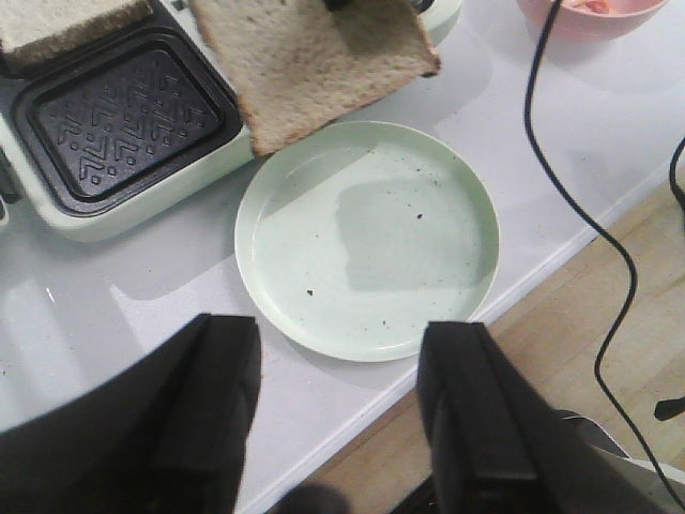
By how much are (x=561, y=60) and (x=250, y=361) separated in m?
0.45

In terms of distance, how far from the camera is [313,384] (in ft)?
1.14

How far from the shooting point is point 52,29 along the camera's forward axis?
1.248 ft

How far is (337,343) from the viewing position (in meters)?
0.35

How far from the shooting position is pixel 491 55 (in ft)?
1.52

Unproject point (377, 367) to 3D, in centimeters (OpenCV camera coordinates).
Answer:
(2.3, 9.0, 35.0)

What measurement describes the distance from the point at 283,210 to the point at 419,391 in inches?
11.48

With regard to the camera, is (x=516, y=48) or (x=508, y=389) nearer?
(x=508, y=389)

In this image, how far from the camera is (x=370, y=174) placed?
407 mm

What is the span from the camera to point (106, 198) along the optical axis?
0.34 m

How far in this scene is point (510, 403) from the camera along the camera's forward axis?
0.09m

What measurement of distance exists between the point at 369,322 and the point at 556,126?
0.23 meters

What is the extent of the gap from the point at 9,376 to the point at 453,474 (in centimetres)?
36.0

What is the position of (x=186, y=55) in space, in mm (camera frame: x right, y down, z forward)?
(-116, -132, 391)

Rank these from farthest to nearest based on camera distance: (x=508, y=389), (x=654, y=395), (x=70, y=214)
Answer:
(x=654, y=395) → (x=70, y=214) → (x=508, y=389)

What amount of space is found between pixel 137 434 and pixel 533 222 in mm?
366

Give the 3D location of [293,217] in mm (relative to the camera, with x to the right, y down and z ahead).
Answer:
(-37, -11, 390)

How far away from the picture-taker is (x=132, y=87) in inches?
15.04

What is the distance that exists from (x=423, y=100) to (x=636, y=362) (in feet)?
3.28

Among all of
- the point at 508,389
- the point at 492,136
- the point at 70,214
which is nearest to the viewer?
the point at 508,389

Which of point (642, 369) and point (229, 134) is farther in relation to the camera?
point (642, 369)

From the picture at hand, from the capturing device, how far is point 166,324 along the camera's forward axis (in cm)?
36.3

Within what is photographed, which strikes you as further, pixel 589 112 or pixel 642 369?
pixel 642 369
